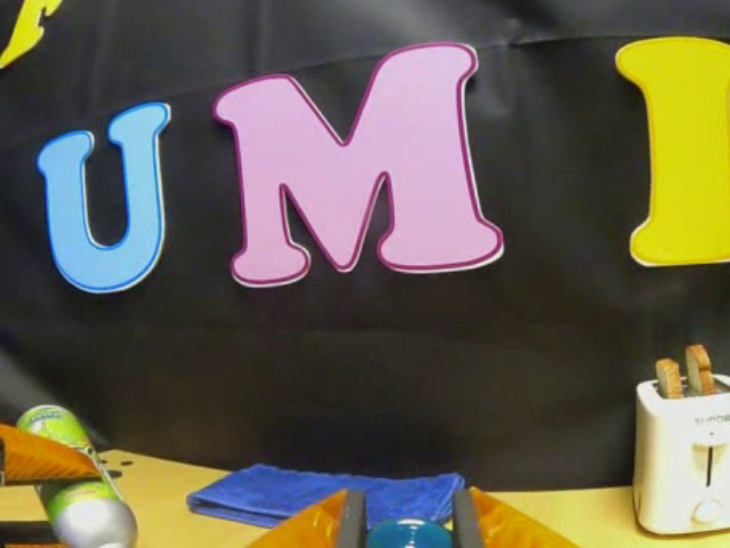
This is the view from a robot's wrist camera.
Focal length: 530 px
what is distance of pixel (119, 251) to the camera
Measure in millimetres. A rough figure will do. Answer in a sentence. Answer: From where the picture was taken, pixel (119, 251) is about 847 mm away.
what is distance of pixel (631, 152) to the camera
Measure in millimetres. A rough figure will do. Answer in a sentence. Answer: From where the picture was taken, pixel (631, 152) is about 563 mm away.
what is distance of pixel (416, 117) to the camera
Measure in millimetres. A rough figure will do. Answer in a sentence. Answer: From where the picture was taken, pixel (416, 117) is about 669 mm away.
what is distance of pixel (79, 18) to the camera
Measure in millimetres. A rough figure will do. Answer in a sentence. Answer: From where the picture was taken, pixel (79, 18) is about 969 mm away.
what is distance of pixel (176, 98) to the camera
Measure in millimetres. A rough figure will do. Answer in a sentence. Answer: From where the picture was taken, pixel (176, 98) is about 818 mm away.
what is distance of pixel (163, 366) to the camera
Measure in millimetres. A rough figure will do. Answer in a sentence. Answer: From where the picture was taken, pixel (163, 366) is about 834 mm away.
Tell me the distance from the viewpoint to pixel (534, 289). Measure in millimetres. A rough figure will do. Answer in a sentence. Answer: The scene depth at pixel (534, 289) is 623 mm.
